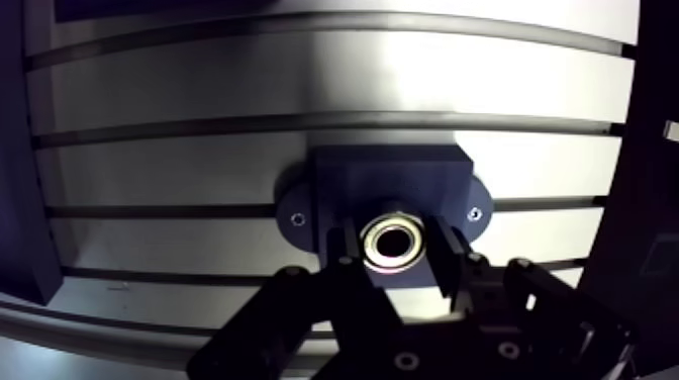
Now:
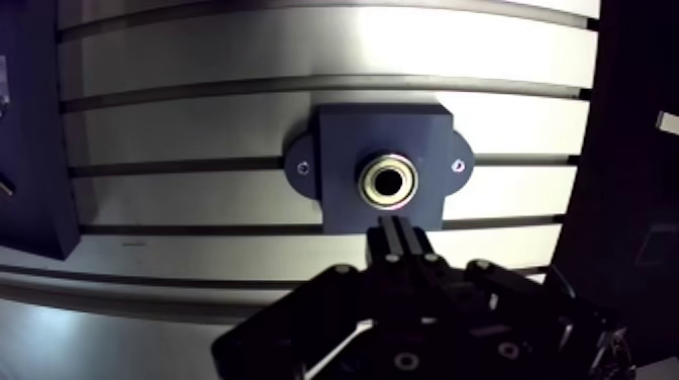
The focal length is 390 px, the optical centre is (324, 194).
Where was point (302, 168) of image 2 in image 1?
[297, 219]
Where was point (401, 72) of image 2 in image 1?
[414, 108]
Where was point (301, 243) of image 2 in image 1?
hidden
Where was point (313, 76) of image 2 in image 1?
[311, 114]
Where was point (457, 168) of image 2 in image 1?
[473, 216]
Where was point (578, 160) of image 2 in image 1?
[605, 200]
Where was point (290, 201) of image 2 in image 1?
[284, 253]
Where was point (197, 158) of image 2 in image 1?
[181, 203]
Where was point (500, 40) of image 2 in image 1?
[528, 71]
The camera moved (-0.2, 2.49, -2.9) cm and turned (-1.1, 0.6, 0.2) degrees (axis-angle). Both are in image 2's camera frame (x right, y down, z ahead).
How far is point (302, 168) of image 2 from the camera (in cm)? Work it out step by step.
In image 1: (297, 219)
Lens distortion: small
Without the rotation = (297, 219) rotated by (1.1, -0.6, -0.2) degrees = (293, 212)
Shift in y = 212 - 168 = 44 px
Pixels from centre = 212 - 194 = 18 px
Depth = (focal length * move down - pixels from centre * move ahead) / shift = (390 * 2.49 - 18 * (-2.9)) / 44 = (971.1 - (-52.2)) / 44 = 1023.3 / 44 = 23.3 cm
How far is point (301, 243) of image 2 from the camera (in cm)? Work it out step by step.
In image 1: hidden, so can't triangulate
Estimated depth: about 27.1 cm
